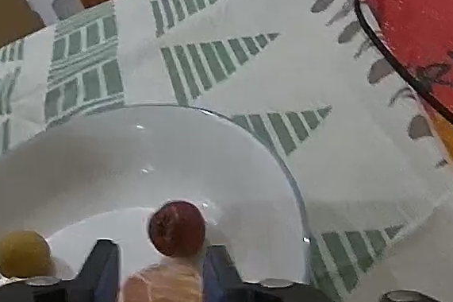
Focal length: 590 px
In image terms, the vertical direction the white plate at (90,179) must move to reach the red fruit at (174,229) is down.
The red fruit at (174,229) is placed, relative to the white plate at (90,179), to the right in this shot.
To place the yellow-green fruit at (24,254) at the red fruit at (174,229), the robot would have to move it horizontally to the right in the image.
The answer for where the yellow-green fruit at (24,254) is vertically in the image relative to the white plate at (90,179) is down.
